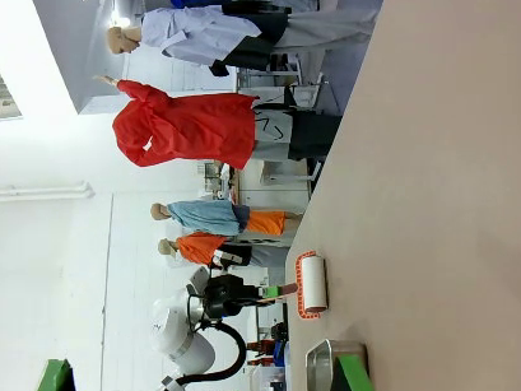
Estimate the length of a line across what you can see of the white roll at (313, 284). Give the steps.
Physical span ≈ 10.7 cm
Edges: (312, 256), (315, 312)
Apparent span = sqrt((315 - 312)^2 + (312 - 256)^2) = 56 px
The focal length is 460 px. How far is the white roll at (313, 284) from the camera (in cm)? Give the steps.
Distance = focal length * physical span / apparent span = 460 * 10.7 / 56 = 87.9 cm
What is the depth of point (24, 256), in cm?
496.6
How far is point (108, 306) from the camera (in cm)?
501.6
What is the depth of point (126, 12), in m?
5.08
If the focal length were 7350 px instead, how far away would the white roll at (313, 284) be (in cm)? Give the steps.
Distance = focal length * physical span / apparent span = 7350 * 10.7 / 56 = 1404.4 cm
